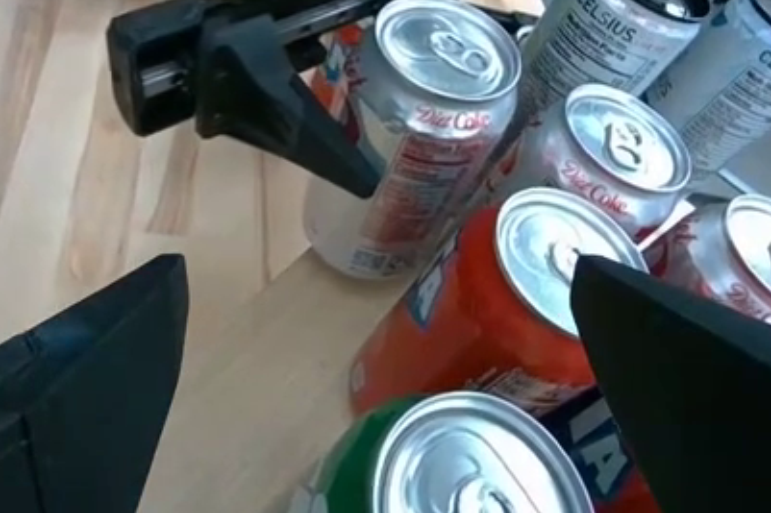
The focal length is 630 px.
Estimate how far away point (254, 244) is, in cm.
47.0
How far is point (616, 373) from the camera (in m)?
0.095
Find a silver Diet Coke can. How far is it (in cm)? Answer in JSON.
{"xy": [746, 254], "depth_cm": 21.6}
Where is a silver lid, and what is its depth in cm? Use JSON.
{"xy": [477, 473], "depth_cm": 13.6}
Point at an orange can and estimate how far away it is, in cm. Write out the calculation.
Position in the image: (477, 333)
Opposite edges: (426, 269), (579, 391)
Size in pixels = sqrt((579 - 426)^2 + (391 - 269)^2) = 196 px
Actual size ≈ 5.9 cm
Distance from the camera = focal length * actual size / size in pixels = 630 * 5.9 / 196 = 19.0 cm
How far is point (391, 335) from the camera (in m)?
0.234
